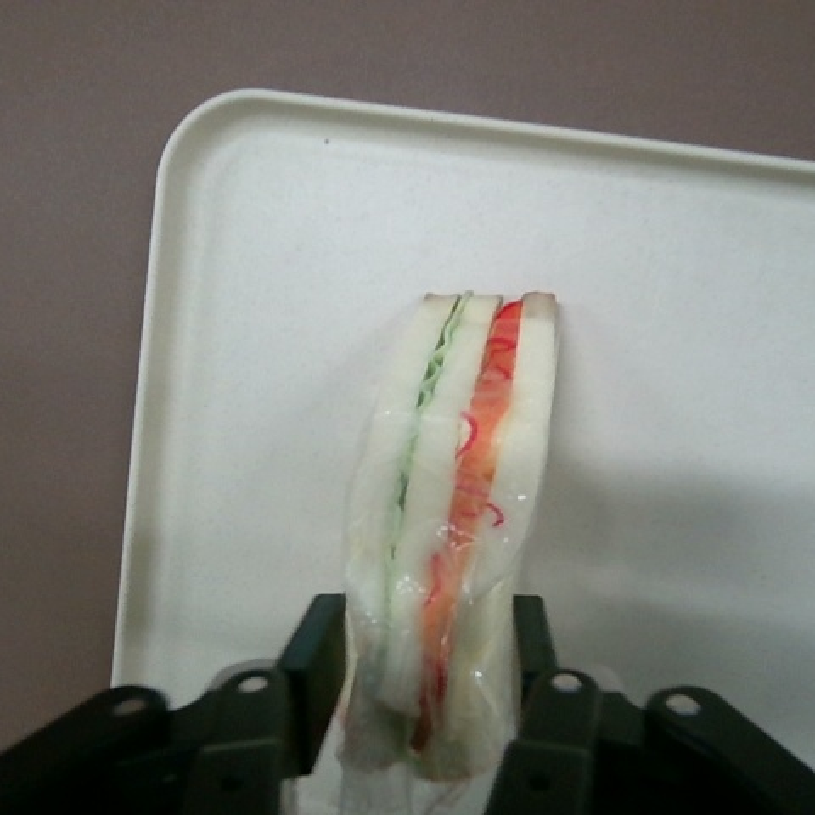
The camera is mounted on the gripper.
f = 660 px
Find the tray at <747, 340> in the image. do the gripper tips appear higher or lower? lower
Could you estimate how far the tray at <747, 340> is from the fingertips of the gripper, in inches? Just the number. 5.6
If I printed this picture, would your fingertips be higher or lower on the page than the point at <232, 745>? higher
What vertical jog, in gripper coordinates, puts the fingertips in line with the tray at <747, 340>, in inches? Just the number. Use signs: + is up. 2.6
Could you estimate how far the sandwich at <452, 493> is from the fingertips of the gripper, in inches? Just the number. 1.4
